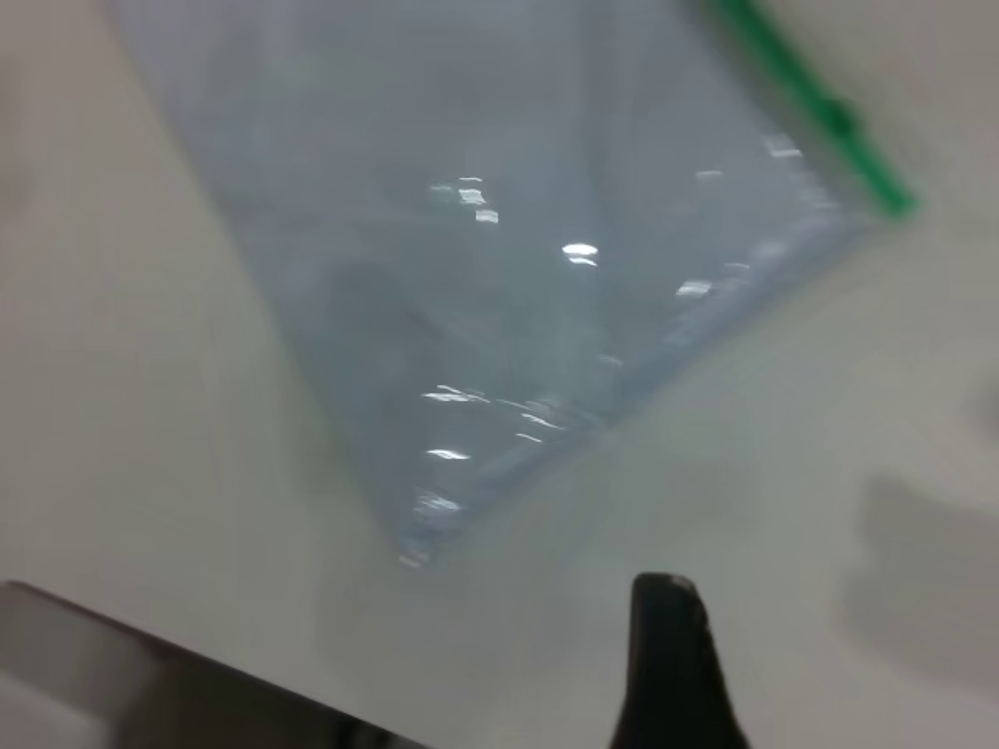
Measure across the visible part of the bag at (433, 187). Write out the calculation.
Physical size ≈ 21.7 cm
Edges: (258, 283), (706, 39)
Apparent size = √((706 - 258)² + (283 - 39)²) = 510 px
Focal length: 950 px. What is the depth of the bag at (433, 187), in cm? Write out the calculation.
Distance from the camera = focal length · physical size / apparent size = 950 · 21.7 / 510 = 40.4 cm
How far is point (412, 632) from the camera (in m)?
0.394
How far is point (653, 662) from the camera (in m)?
0.101
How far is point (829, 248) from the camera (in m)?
0.329
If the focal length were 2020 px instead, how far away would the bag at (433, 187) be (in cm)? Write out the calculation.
Distance from the camera = focal length · physical size / apparent size = 2020 · 21.7 / 510 = 85.9 cm
